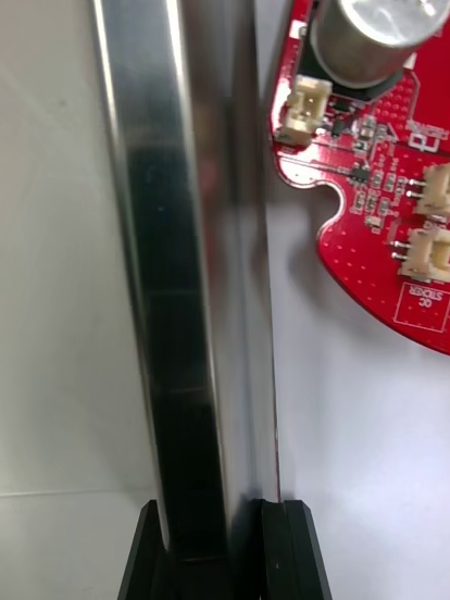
[request] Checking: how far is the worktop at (41, 229) from my camera right now?
[reply] The depth is 3.4 inches.
[request] Work out how far the circuit board at (400, 174) is from the camera's viewpoint.
[reply] Close to 2.8 inches.
[request] The spot at pixel (139, 409) and the spot at pixel (449, 151): which one is nearer to the camera?
[reply] It looks like the spot at pixel (449, 151) is nearer.
[request] Please estimate how far the worktop at (41, 229) lies from the circuit board at (400, 174).
[reply] 2.7 inches
